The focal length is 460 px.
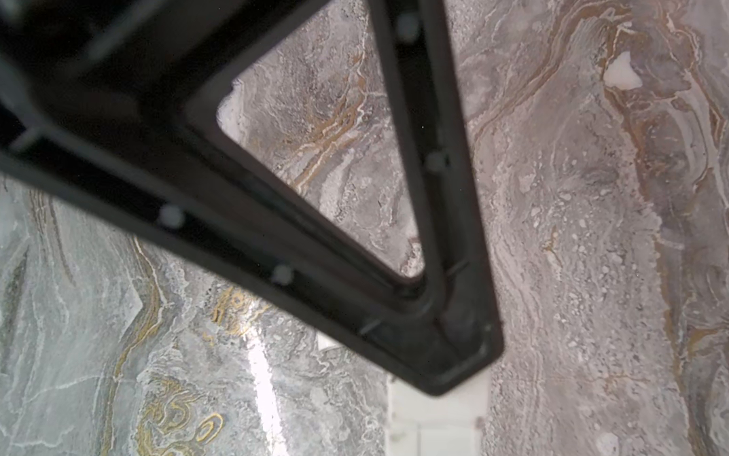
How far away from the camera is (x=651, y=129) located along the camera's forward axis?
0.222 meters

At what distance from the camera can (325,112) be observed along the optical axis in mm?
277

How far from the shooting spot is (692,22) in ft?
0.767

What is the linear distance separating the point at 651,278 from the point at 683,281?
0.047ft

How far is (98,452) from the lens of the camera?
0.250 meters

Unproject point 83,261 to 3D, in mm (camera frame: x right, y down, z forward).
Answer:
(-160, 21, 290)

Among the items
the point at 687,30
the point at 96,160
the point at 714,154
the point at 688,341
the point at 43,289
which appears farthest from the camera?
the point at 43,289

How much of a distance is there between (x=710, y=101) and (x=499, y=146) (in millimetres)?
107

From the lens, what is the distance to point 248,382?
0.239m

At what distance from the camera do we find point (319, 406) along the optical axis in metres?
0.225

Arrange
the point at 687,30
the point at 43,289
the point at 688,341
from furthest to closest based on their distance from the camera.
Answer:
the point at 43,289, the point at 687,30, the point at 688,341

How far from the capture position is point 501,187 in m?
0.234

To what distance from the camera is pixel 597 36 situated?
24.6 cm

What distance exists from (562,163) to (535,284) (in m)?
0.061

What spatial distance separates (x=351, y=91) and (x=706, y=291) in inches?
8.24

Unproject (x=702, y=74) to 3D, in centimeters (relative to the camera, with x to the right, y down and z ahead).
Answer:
(17.4, -7.3, 22.4)

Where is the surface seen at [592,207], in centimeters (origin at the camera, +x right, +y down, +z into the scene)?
(11.5, -0.9, 21.8)

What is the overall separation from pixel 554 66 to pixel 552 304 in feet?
0.400

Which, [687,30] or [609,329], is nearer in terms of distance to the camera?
[609,329]

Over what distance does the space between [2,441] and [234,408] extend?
0.136m

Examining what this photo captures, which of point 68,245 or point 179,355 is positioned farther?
point 68,245

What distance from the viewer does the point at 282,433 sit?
225 millimetres

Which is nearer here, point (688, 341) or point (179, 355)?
point (688, 341)
